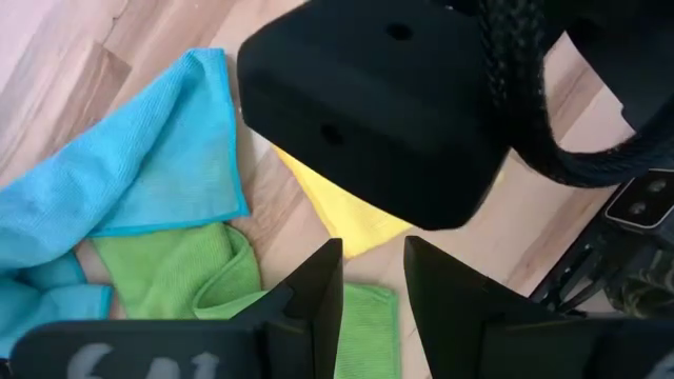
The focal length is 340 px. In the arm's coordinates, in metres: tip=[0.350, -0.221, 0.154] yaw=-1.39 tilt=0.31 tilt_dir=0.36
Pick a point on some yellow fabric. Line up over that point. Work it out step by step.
Yellow fabric: at (356, 222)
Where the gripper would land: (365, 209)
Error right in the picture: about -0.008 m
Error up in the picture: about -0.010 m
Picture right, in the arm's axes = (cos(yaw), sin(yaw)) = (cos(-1.39), sin(-1.39)) = (0.180, -0.984)
Picture up, in the arm's axes = (-sin(yaw), cos(yaw)) = (0.984, 0.180)
Move = error right * picture right + error up * picture up = -0.008 * (0.180, -0.984) + (-0.010) * (0.984, 0.180) = (-0.011, 0.006) m
Goal = tip + move = (0.350, -0.221) + (-0.011, 0.006) = (0.339, -0.215) m
Length of the move = sqrt((-0.011)^2 + 0.006^2) = 0.013 m
Already lined up (within 0.02 m)? 0.013 < 0.02, so yes
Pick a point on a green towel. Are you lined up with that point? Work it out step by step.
Green towel: at (183, 272)
Where the gripper would land: (365, 209)
Error right in the picture: about -0.140 m
Error up in the picture: about -0.048 m
Picture right, in the arm's axes = (cos(yaw), sin(yaw)) = (cos(-1.39), sin(-1.39)) = (0.180, -0.984)
Picture up, in the arm's axes = (-sin(yaw), cos(yaw)) = (0.984, 0.180)
Move = error right * picture right + error up * picture up = -0.140 * (0.180, -0.984) + (-0.048) * (0.984, 0.180) = (-0.072, 0.129) m
Goal = tip + move = (0.350, -0.221) + (-0.072, 0.129) = (0.278, -0.092) m
Length of the move = sqrt((-0.072)^2 + 0.129^2) = 0.148 m
Lined up (within 0.02 m)? 0.148 >= 0.02, so no
